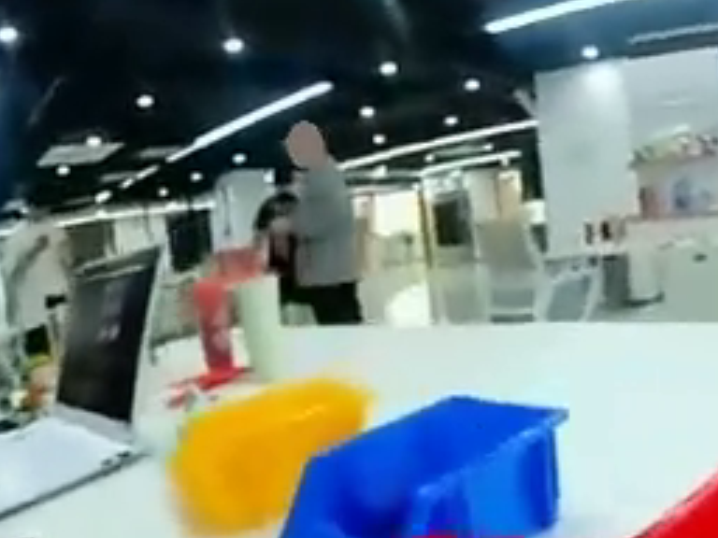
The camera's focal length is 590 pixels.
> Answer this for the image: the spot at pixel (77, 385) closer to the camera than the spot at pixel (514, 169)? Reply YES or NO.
YES
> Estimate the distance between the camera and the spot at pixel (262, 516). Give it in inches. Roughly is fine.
18 inches
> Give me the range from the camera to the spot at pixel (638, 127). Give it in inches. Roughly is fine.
147 inches
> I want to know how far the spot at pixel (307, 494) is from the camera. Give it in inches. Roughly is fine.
14 inches
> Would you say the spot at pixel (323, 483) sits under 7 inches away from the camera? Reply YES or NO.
NO
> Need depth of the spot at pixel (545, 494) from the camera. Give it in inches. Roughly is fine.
14 inches
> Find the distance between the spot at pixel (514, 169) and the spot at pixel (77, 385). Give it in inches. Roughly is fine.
184 inches
